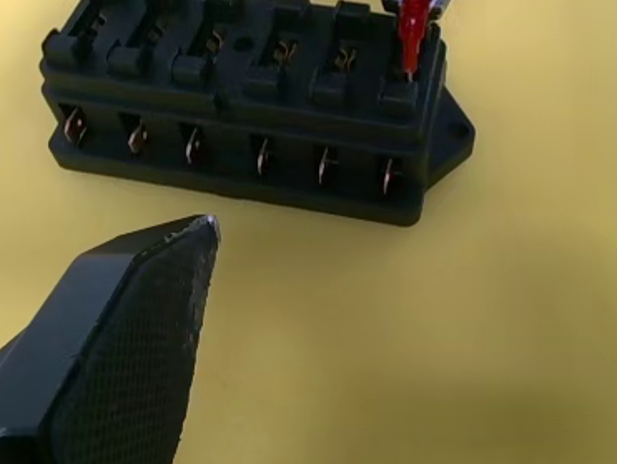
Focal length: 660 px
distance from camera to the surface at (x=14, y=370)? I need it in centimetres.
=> 6.4 cm
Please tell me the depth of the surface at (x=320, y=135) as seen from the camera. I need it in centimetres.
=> 14.7 cm
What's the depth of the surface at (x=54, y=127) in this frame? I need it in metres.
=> 0.190 m
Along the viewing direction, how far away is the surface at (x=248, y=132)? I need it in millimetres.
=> 151 mm
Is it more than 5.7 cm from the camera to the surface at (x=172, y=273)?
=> Yes
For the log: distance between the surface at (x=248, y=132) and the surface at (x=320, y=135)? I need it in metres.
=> 0.017 m
